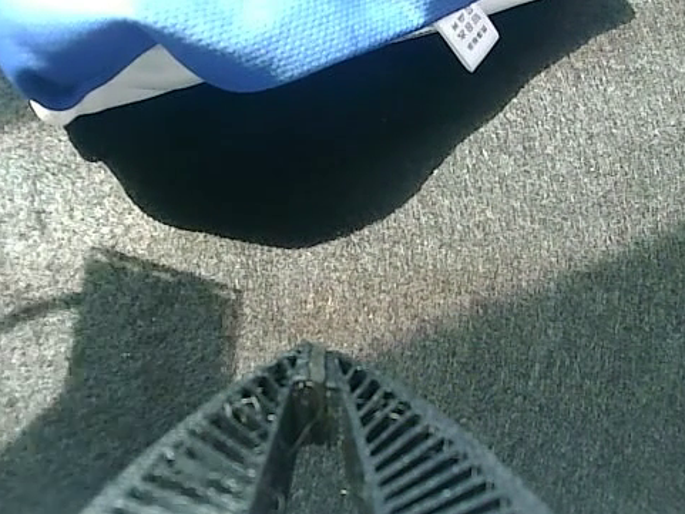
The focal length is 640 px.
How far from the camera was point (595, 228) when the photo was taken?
18.7 cm

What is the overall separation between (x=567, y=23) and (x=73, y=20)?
0.499ft

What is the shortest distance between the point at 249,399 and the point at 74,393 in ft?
0.216

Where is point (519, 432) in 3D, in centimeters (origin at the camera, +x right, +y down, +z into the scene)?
(4.5, 4.5, 16.5)

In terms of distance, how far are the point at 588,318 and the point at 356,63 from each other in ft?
0.329

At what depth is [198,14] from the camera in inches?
5.17

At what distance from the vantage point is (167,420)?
0.159 m

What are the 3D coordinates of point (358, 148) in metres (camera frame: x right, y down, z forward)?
(0.005, -0.031, 0.187)

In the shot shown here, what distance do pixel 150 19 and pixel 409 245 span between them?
0.288ft

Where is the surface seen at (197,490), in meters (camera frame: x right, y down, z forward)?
(-0.021, 0.033, 0.092)

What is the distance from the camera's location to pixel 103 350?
16.3 centimetres

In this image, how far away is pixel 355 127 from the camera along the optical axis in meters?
0.190

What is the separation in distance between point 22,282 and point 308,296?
0.073 meters

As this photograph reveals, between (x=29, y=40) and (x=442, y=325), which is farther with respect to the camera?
(x=442, y=325)

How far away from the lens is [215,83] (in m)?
0.142

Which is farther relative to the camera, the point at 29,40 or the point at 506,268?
the point at 506,268

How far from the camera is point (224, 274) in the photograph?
0.172m

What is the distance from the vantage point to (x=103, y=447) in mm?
155

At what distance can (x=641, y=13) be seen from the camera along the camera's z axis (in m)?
0.213

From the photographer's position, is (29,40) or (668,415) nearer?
(29,40)
